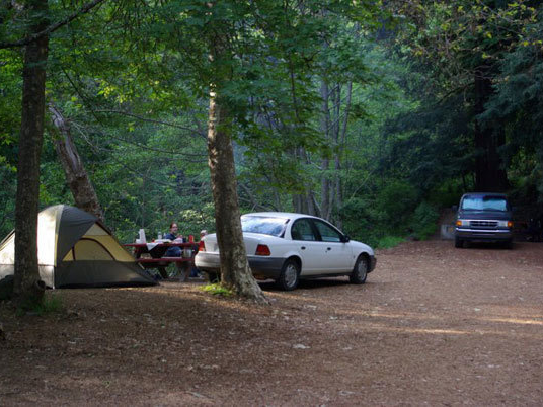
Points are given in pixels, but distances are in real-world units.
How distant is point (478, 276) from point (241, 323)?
10025mm

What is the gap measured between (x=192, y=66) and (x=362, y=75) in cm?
230

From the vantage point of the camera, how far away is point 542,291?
15.2 m

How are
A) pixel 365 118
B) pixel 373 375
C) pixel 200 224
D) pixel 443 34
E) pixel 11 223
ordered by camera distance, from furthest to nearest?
pixel 200 224
pixel 11 223
pixel 443 34
pixel 365 118
pixel 373 375

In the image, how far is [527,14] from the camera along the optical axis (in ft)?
73.7

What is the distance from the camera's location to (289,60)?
778cm

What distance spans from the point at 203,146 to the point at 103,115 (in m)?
16.7

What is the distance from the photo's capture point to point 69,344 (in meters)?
7.89

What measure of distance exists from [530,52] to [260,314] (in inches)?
586

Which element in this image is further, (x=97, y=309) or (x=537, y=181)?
(x=537, y=181)

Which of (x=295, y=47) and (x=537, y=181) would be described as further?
(x=537, y=181)

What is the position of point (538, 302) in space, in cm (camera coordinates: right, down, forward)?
(523, 194, 1332)

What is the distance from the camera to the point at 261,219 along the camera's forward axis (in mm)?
14447

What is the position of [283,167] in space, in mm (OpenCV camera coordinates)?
(174, -538, 10202)

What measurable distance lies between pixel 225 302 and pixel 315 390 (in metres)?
4.81

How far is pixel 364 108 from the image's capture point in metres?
8.68

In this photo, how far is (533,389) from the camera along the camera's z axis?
665cm

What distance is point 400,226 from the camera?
31004 mm

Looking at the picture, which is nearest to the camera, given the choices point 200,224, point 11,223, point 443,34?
point 443,34

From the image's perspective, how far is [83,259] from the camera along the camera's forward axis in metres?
12.9

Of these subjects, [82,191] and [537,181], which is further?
[537,181]

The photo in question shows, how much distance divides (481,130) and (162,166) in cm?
1534

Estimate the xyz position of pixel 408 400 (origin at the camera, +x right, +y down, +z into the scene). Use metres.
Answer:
(1.25, 1.79, 6.17)
